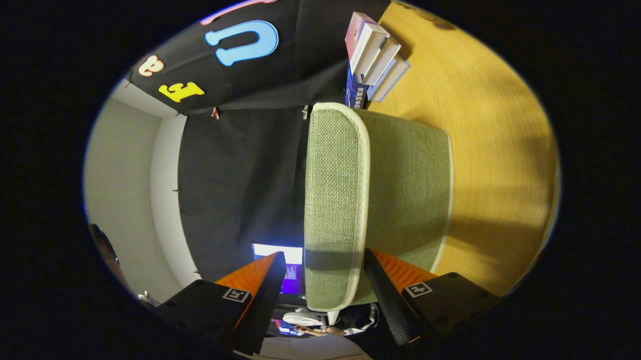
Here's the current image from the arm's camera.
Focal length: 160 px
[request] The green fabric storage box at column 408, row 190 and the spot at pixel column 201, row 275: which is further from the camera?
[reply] the spot at pixel column 201, row 275
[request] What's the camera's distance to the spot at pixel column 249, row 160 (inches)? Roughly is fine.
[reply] That's 40 in.
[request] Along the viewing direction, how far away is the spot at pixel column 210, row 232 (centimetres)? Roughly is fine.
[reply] It's about 106 cm away.
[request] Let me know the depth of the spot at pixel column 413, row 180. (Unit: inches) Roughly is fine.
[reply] The depth is 6 in.
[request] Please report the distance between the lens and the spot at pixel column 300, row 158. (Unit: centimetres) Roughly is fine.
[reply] About 101 cm from the camera.
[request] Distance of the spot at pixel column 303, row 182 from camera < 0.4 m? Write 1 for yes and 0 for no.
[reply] 0
